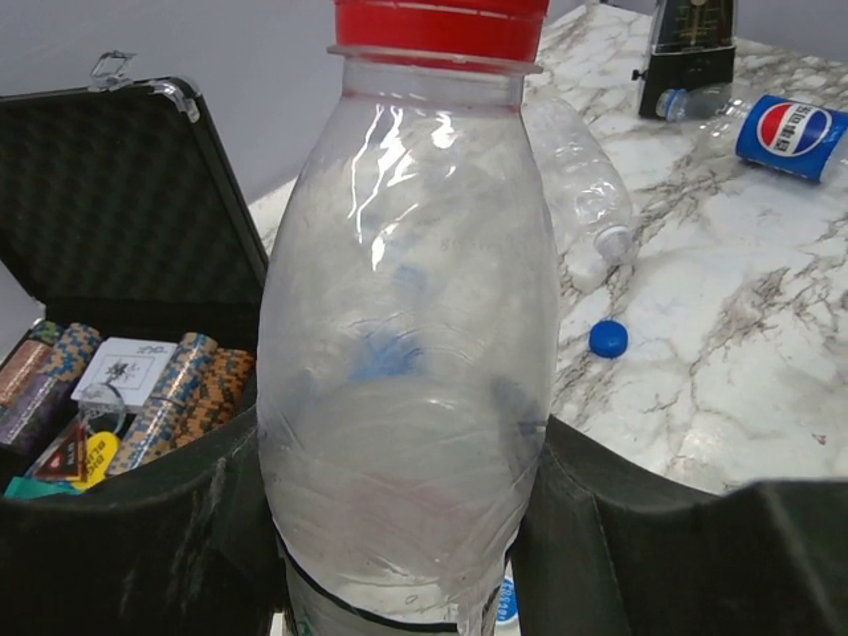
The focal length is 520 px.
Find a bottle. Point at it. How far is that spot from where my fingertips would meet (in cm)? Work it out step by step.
Where the fingertips would meet: pixel (405, 389), depth ≈ 14.9 cm
Bottle: pixel (407, 325), depth ≈ 7.5 cm
Ahead = object depth - fingertip depth = 7.5 - 14.9 = -7.4 cm
Right of the fingertips ≈ 0.3 cm
Down from the fingertips ≈ -1.9 cm
Distance = sqrt(ahead^2 + right^2 + down^2) = sqrt((-7.4)^2 + 0.3^2 + (-1.9)^2) = 7.6 cm
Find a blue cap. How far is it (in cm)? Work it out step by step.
Pixel: (607, 337)
Opposite edges: (590, 339), (627, 339)
Size in pixels = 627 - 590 = 37 px
True size ≈ 2.8 cm
Depth = focal length * true size / size in pixels = 520 * 2.8 / 37 = 39.4 cm
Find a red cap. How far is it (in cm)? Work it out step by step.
Pixel: (496, 29)
Opposite edges: (337, 31), (539, 31)
Size in pixels = 539 - 337 = 202 px
True size ≈ 2.8 cm
Depth = focal length * true size / size in pixels = 520 * 2.8 / 202 = 7.2 cm
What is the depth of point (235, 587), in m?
0.086
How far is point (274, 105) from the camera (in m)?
0.613
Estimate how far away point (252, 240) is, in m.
0.428
